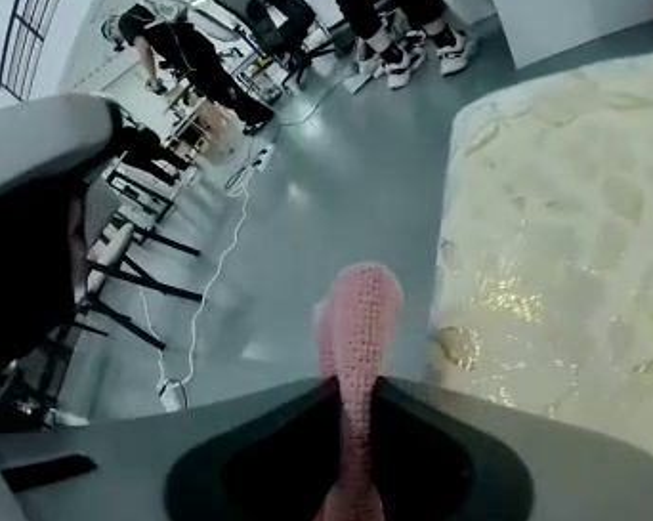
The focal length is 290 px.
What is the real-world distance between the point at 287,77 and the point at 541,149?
8.864ft

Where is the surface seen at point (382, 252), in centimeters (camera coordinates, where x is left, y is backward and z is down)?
(-14.4, -72.8, -1.9)

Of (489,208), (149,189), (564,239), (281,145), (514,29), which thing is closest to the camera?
(564,239)

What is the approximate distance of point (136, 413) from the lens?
1.220 meters

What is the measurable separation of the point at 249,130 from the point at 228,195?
776 millimetres

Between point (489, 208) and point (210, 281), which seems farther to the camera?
point (210, 281)

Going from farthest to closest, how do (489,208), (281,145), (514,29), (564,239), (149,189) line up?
(149,189) → (281,145) → (514,29) → (489,208) → (564,239)

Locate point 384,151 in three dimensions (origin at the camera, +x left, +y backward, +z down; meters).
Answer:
(-0.196, -0.933, -0.375)

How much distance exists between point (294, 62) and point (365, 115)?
148.2cm

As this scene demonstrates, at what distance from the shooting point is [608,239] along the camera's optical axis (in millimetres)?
75

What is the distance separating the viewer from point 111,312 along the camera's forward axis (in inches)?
44.80

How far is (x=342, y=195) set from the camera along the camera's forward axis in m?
0.966

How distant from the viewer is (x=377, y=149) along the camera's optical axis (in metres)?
0.968

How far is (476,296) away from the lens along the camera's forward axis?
106mm

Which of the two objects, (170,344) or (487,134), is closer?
(487,134)

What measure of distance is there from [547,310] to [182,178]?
365.3 centimetres

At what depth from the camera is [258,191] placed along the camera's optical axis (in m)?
1.478

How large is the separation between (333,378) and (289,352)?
0.714m

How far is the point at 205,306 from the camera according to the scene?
48.54 inches

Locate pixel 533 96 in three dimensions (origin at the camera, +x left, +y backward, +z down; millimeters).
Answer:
(-115, -122, -92)

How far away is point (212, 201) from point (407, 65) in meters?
1.507

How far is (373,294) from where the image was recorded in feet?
0.338
